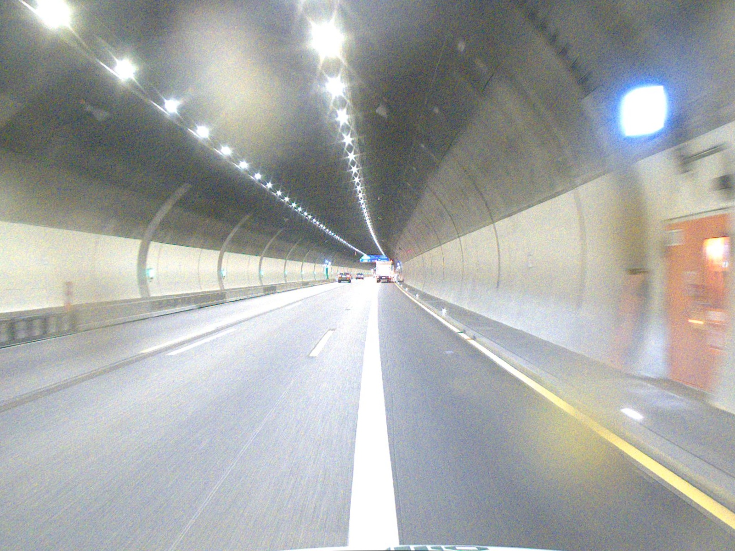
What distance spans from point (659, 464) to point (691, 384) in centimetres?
380

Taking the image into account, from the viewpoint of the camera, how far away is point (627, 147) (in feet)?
35.7

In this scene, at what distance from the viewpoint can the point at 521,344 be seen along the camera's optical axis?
49.6 feet

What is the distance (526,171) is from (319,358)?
7.25 meters

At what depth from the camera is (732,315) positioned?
27.2ft

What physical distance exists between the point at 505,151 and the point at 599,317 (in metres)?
6.63

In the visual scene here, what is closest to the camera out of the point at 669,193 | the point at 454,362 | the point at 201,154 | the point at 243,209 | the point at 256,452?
the point at 256,452

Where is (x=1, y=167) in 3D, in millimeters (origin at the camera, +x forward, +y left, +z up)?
(23378, 11350, 3206)

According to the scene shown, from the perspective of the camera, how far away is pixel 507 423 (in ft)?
25.1

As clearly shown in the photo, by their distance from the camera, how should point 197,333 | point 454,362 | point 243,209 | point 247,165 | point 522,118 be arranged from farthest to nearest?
point 243,209 > point 247,165 > point 197,333 > point 522,118 > point 454,362

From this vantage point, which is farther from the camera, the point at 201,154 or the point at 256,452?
the point at 201,154

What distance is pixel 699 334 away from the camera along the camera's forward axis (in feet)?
30.1

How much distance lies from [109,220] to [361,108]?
45.5 feet

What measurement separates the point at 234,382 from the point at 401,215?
47.6m

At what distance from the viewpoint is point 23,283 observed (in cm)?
2727

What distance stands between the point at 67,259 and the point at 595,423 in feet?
91.7

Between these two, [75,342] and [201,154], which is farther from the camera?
[201,154]

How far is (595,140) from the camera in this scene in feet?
40.0

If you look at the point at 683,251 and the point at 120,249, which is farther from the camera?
the point at 120,249

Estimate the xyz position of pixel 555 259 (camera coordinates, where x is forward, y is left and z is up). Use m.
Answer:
(16.65, -4.25, 0.35)

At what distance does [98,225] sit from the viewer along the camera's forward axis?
33.5 meters

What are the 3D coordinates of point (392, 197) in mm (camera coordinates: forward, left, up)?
(50836, -1751, 5096)

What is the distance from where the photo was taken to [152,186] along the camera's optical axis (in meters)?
36.2
